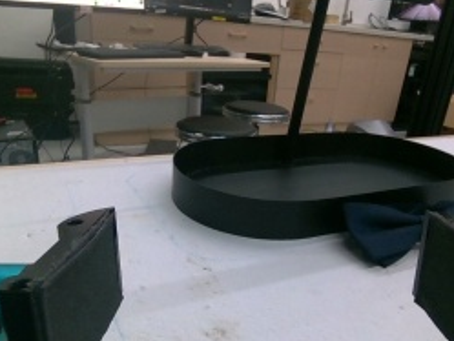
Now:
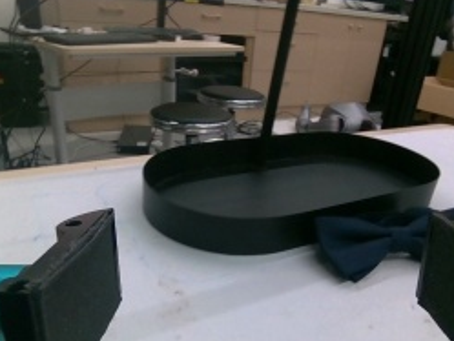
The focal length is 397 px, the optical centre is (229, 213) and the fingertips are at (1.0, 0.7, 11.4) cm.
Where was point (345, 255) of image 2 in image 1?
[375, 240]
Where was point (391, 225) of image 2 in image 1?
[420, 213]
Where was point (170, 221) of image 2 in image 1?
[198, 205]
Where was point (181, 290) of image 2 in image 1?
[209, 267]
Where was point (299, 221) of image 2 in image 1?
[327, 208]
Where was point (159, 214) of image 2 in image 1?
[188, 199]
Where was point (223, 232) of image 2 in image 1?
[252, 215]
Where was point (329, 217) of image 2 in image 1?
[357, 203]
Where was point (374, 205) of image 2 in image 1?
[403, 196]
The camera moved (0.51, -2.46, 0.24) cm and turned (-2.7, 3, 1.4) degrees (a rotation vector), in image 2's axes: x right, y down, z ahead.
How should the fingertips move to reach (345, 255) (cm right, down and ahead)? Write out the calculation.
Match in image 1: (375, 240)
Lens distortion: small
Corrected for the turn = (375, 240) rotated by (2.7, -3, -1.4) degrees = (352, 218)
Parallax in y = 218 - 255 = -37 px
Pixels from centre = 218 - 213 = 5 px
Depth = (focal length × move down - pixels from centre × move ahead) / parallax = (397 × (-2.46) - 5 × 0.24) / (-37) = (-976.62 - 1.2) / (-37) = -977.82 / (-37) = 26.4 cm
Right of the camera = (x - centre x) × depth / focal length = (345 - 229) × 26.4 / 397 = 7.7 cm
Down from the camera = (y - centre y) × depth / focal length = (255 - 213) × 26.4 / 397 = 2.8 cm
Offset = (right, down, depth) - fingertips = (7.7, 2.8, 26.4) - (1.0, 0.7, 11.4) = (6.7, 2.1, 15.0) cm
Between the fingers? no
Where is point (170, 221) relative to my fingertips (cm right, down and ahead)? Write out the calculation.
Match in image 1: (198, 205)
Lens distortion: small
Corrected for the turn = (198, 205) rotated by (2.7, -3, -1.4) degrees = (176, 187)
Parallax in y = 187 - 221 = -34 px
Pixels from centre = 187 - 213 = -26 px
Depth = (focal length × move down - pixels from centre × move ahead) / parallax = (397 × (-2.46) - (-26) × 0.24) / (-34) = (-976.62 - (-6.24)) / (-34) = -970.38 / (-34) = 28.5 cm
Right of the camera = (x - centre x) × depth / focal length = (170 - 229) × 28.5 / 397 = -4.2 cm
Down from the camera = (y - centre y) × depth / focal length = (221 - 213) × 28.5 / 397 = 0.6 cm
Offset = (right, down, depth) - fingertips = (-4.2, 0.6, 28.5) - (1.0, 0.7, 11.4) = (-5.2, -0.1, 17.1) cm
Between the fingers? no
